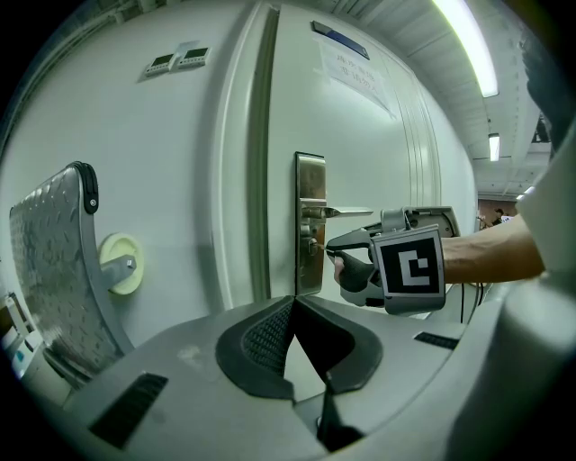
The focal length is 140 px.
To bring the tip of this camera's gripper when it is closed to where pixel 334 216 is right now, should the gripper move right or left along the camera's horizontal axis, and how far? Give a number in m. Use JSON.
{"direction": "right", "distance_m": 0.069}

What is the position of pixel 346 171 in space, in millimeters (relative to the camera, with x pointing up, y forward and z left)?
(145, 312, -138)

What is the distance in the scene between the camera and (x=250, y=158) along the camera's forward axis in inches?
9.86

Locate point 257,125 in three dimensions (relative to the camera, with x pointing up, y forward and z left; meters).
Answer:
(0.217, 0.239, 0.071)

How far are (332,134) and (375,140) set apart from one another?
17.8 centimetres

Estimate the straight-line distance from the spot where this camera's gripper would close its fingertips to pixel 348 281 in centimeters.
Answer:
8.1

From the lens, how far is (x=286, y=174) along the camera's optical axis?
0.854 ft

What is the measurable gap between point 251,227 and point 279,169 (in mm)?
128

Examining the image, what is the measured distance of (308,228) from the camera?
28.3cm

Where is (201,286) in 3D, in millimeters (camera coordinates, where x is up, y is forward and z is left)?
(-132, 266, 208)

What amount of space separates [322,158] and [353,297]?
27.4 cm

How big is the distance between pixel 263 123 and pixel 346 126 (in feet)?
0.716

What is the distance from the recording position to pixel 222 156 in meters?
0.236

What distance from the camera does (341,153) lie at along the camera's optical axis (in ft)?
0.985

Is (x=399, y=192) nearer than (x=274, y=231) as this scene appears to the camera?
No

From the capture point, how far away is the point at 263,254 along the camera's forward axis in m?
0.276

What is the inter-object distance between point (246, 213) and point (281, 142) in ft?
0.530

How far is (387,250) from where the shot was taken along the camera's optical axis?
0.101 meters

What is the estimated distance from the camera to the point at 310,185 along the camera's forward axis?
27.4 centimetres

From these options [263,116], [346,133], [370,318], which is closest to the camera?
[370,318]

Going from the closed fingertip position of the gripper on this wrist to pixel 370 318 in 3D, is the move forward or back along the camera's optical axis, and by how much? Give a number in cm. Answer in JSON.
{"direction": "back", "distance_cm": 4.6}

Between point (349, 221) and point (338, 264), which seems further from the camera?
point (349, 221)

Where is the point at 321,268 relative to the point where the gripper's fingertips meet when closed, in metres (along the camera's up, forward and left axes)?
(-0.040, 0.202, -0.063)

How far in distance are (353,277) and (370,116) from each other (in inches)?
19.14

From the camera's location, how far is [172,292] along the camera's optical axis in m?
0.244

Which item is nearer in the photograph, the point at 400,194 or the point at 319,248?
the point at 319,248

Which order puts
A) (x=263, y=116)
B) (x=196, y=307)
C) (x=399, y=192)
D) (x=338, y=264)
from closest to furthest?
(x=338, y=264) < (x=263, y=116) < (x=196, y=307) < (x=399, y=192)
